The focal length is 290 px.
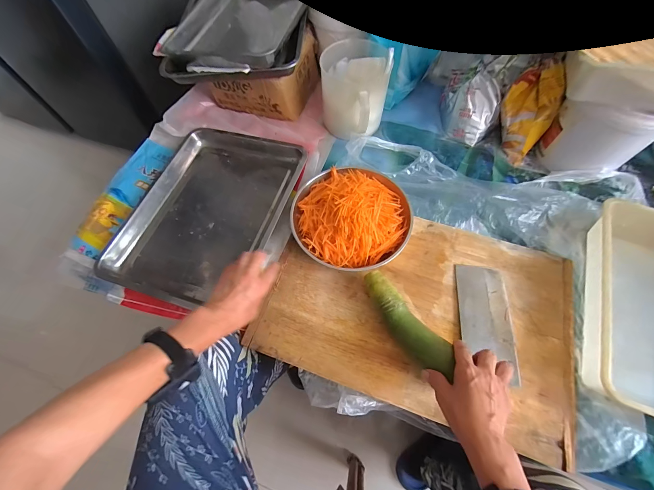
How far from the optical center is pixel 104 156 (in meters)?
1.478

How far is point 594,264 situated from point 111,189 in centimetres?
109.8

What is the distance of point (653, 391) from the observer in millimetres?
495

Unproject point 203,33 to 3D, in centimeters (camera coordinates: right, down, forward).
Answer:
(-31.9, -54.3, 74.8)

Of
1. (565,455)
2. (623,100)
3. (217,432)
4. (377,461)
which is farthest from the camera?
(377,461)

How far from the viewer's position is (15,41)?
1.054 metres

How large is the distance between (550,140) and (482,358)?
55.8cm

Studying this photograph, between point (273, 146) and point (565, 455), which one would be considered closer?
point (565, 455)

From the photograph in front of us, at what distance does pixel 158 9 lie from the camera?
1.357 m

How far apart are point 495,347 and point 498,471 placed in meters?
0.246

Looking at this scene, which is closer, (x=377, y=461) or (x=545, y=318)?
(x=545, y=318)

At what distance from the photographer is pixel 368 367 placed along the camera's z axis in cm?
51.1

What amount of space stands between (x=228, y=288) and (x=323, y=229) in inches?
8.46

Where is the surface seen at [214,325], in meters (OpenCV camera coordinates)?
(-0.155, 0.110, 0.400)

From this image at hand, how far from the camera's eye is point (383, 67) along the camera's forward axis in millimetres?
645

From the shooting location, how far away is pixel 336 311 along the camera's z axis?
55.7 cm

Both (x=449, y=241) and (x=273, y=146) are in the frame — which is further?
(x=273, y=146)

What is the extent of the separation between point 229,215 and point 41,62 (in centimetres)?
119.4

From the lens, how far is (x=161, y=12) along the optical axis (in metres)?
1.380

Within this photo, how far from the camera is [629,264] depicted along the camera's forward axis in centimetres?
57.5

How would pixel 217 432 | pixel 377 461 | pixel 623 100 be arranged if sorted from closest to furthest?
1. pixel 217 432
2. pixel 623 100
3. pixel 377 461

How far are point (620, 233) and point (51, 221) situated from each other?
2109 millimetres

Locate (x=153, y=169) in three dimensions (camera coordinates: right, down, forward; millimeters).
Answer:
(-455, -198, 763)
